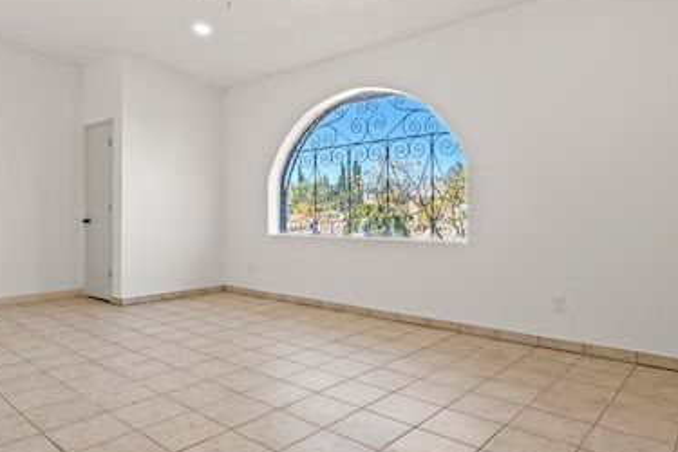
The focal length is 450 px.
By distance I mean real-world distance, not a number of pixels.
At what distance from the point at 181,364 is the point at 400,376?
1563 millimetres

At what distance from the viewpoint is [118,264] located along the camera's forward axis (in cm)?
515

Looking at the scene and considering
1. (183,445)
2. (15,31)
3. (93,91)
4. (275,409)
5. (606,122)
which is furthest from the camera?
(93,91)

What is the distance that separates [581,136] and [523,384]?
2042 mm

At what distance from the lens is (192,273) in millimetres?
5971

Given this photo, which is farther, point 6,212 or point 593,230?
point 6,212

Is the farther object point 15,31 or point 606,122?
point 15,31

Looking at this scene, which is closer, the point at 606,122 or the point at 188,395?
the point at 188,395

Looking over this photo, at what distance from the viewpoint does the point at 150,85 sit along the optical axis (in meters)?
5.46

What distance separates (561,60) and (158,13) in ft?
11.9

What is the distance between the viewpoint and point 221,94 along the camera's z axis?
255 inches

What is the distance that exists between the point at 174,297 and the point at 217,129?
2.47 metres

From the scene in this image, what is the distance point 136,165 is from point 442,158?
3568mm

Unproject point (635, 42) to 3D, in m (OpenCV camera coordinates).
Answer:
(2.20, -1.37, 3.56)

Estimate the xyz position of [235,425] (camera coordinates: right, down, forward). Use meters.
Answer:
(-0.54, 1.03, 2.26)

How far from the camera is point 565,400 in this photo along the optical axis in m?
2.77

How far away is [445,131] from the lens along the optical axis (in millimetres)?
4676

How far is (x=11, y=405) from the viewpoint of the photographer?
236cm

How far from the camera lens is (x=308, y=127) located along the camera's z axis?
231 inches

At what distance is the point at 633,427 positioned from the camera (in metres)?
2.45

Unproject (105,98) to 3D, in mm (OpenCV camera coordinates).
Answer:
(-2912, -1578, 5350)

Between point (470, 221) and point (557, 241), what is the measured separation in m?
0.74

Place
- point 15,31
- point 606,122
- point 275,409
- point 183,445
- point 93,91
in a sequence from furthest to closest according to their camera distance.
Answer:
point 93,91, point 15,31, point 606,122, point 275,409, point 183,445
